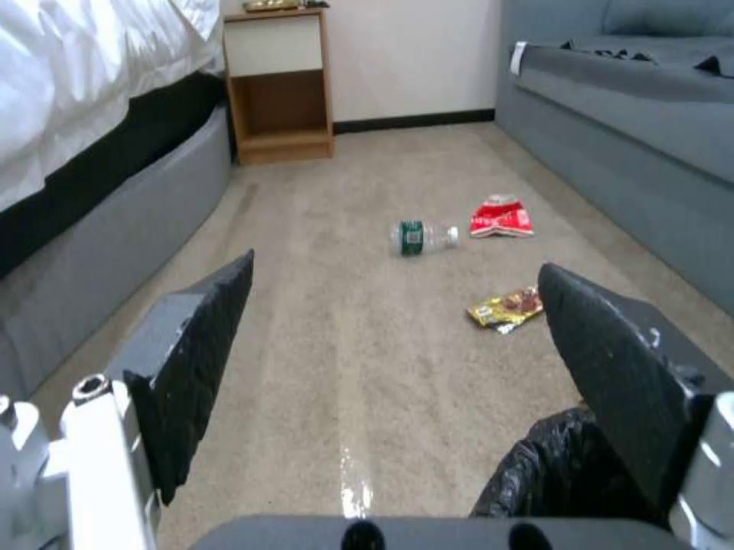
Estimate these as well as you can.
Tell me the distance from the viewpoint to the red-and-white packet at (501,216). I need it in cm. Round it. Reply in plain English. The range from the camera to the red-and-white packet at (501,216) is 103 centimeters.
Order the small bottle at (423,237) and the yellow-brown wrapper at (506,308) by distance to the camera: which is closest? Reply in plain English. Of the small bottle at (423,237) and the yellow-brown wrapper at (506,308), the camera is closer to the yellow-brown wrapper.
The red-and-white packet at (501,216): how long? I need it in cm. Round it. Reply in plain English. At its longest, the red-and-white packet at (501,216) measures roughly 16 centimeters.
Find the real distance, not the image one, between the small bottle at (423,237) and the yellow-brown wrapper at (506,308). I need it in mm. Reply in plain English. The Euclidean distance from the small bottle at (423,237) to the yellow-brown wrapper at (506,308) measures 263 millimeters.
